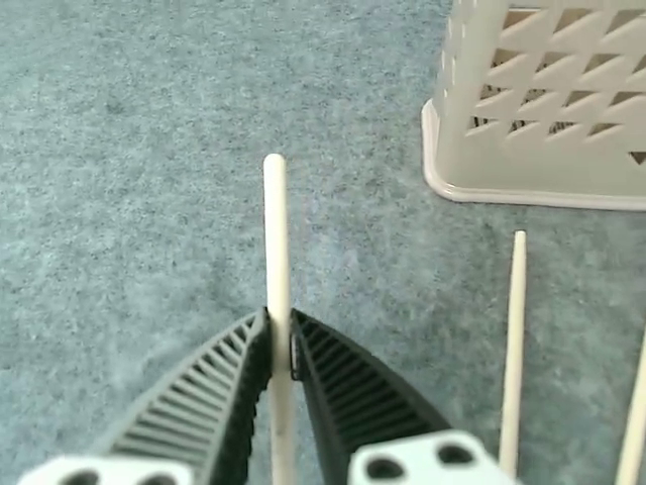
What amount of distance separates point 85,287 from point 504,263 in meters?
0.192

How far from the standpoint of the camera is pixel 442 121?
203 mm

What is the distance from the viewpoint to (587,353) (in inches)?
7.27

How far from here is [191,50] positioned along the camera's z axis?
292 millimetres

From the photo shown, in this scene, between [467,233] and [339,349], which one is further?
[467,233]

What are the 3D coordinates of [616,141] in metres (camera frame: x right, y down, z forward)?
(0.119, -0.041, 0.185)

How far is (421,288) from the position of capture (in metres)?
0.202

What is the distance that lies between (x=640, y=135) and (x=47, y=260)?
0.265m

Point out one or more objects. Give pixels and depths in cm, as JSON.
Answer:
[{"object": "basket", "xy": [545, 111], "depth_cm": 17.5}, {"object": "loose chopstick", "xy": [514, 343], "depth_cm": 18.7}]

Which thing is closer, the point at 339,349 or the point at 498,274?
the point at 339,349

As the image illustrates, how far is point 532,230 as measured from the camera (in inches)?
8.45

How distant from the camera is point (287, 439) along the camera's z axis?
12.8cm

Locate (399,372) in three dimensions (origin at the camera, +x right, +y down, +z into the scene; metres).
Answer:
(0.031, 0.052, 0.184)

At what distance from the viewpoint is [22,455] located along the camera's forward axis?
0.176 meters

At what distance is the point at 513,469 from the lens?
0.165 m

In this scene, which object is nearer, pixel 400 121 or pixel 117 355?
pixel 117 355

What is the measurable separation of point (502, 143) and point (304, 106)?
117 millimetres

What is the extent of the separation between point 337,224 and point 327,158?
0.139 feet
